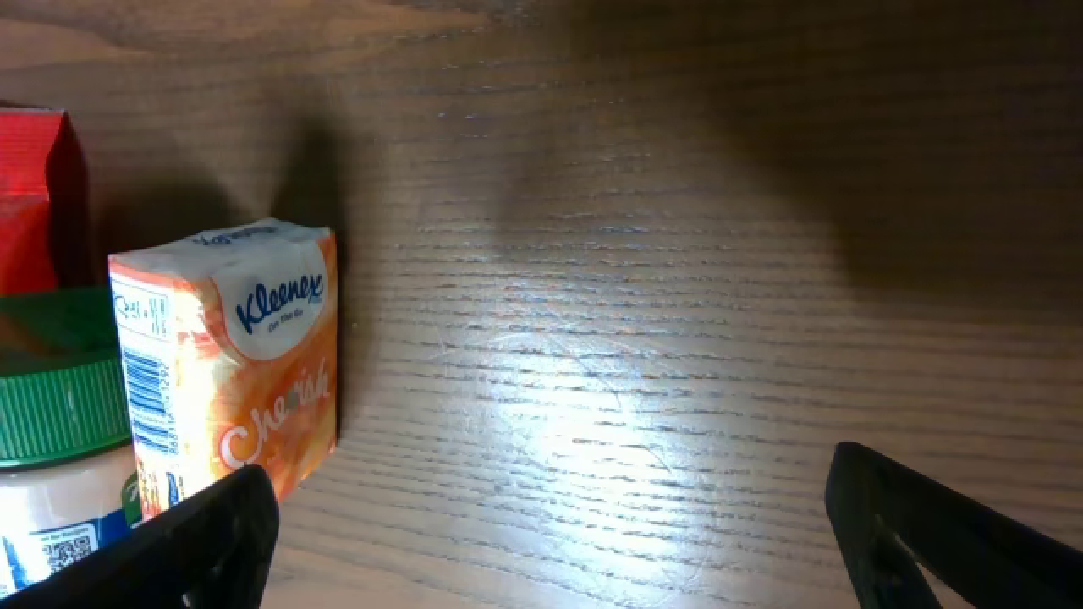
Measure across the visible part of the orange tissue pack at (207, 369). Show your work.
True size ≈ 5.1 cm
Endpoints: (124, 380), (337, 352)
Size in the image = √((337 - 124)² + (380 - 352)²) = 215 px
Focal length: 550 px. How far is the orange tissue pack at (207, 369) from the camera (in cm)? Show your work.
Depth = focal length · true size / size in the image = 550 · 5.1 / 215 = 13.0 cm
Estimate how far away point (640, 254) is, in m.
0.136
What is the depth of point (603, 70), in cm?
12.6
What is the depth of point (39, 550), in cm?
13.2
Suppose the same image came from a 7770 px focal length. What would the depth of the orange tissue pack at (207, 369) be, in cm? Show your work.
Depth = focal length · true size / size in the image = 7770 · 5.1 / 215 = 184.3 cm
